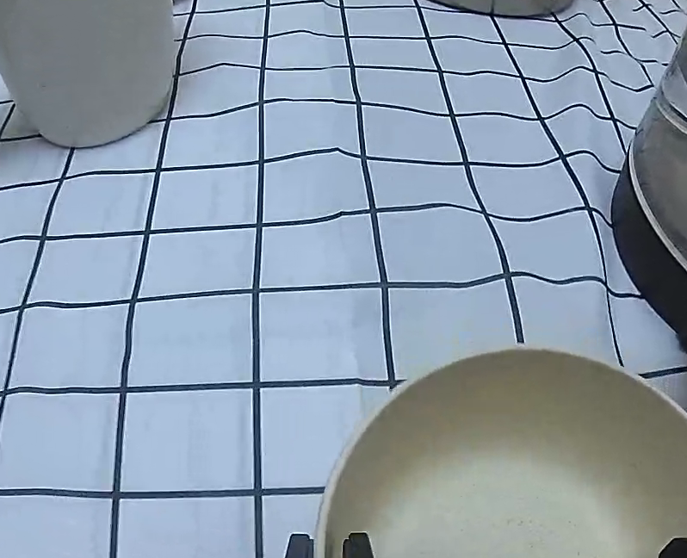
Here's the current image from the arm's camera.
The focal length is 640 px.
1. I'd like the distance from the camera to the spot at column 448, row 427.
18.1 cm
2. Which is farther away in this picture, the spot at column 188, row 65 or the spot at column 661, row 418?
The spot at column 188, row 65
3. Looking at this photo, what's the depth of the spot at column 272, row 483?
20.0 cm
